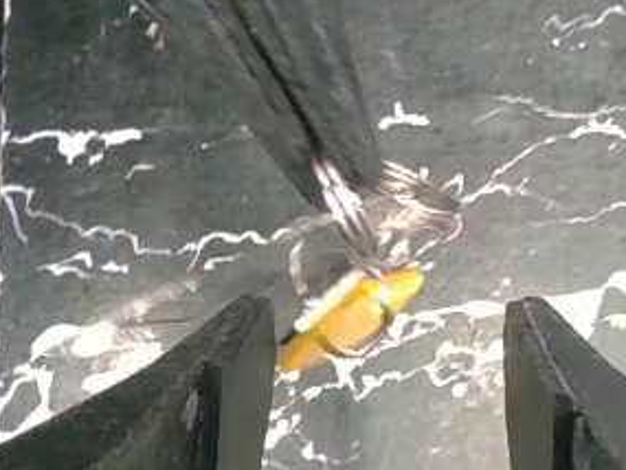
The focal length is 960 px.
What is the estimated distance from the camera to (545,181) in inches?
12.38

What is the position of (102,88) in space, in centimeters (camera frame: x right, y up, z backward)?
(-6.9, 4.9, -32.6)

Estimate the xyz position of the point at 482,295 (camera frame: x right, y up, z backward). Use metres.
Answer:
(0.056, -0.020, -0.309)

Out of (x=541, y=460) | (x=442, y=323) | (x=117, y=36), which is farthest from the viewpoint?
(x=117, y=36)

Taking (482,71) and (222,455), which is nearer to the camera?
(222,455)

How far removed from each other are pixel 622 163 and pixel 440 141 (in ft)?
0.21

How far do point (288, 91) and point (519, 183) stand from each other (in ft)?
0.62

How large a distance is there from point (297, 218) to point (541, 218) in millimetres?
81

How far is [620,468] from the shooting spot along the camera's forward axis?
0.07 meters

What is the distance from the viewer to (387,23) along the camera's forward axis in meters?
0.33

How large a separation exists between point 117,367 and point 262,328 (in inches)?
7.32

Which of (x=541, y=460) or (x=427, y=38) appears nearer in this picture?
(x=541, y=460)

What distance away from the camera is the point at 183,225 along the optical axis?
317mm

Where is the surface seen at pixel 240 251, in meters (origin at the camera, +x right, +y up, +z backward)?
(-0.022, -0.005, -0.315)

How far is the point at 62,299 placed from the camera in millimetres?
315

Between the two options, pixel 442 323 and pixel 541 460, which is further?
pixel 442 323

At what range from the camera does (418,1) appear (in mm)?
326

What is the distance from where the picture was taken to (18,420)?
1.016 ft

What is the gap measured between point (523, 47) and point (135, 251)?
0.483 ft

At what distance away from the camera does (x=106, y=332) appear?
31.3 centimetres

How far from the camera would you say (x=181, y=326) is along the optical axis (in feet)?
1.02

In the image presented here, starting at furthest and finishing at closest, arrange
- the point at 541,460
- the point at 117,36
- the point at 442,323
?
the point at 117,36 > the point at 442,323 > the point at 541,460
